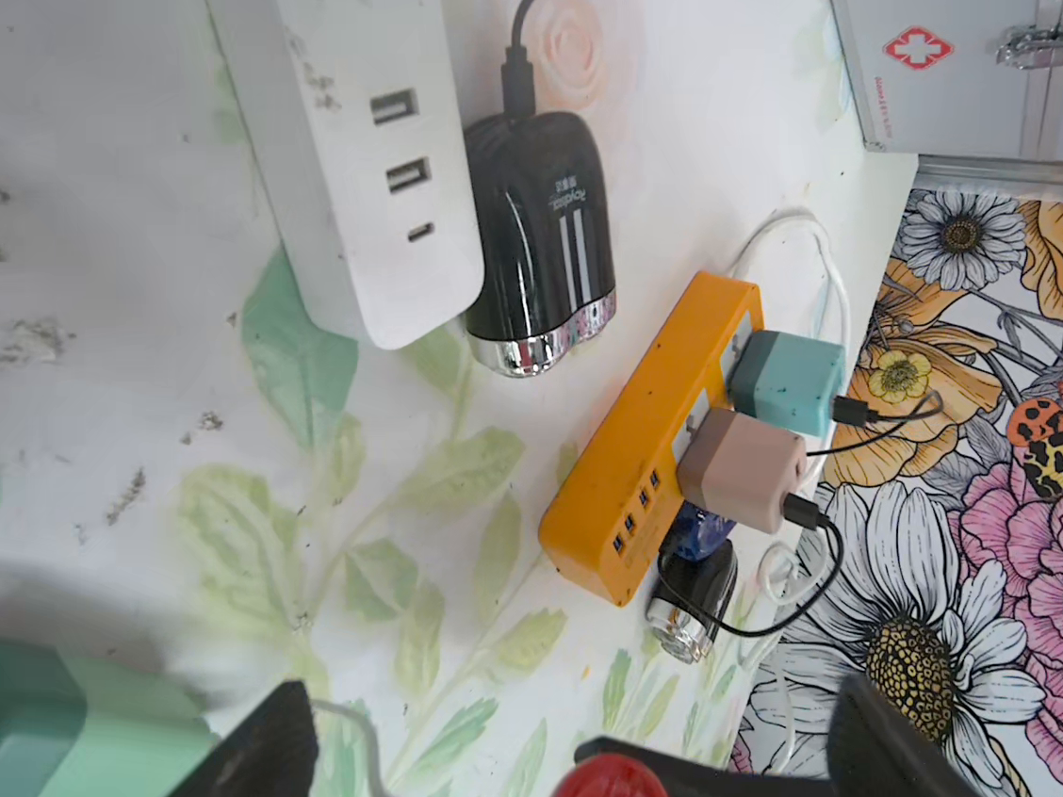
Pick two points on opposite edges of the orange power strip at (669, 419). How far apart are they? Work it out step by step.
Physical span ≈ 16.0 cm
Edges: (574, 580), (751, 284)
Span in the image = √((751 − 574)² + (580 − 284)²) = 345 px
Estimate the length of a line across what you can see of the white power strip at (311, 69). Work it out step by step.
Physical span ≈ 4.6 cm
Edges: (236, 91), (445, 31)
Span in the image = √((445 − 236)² + (91 − 31)²) = 217 px
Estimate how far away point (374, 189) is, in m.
0.140
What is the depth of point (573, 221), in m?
0.188
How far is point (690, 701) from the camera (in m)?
0.490
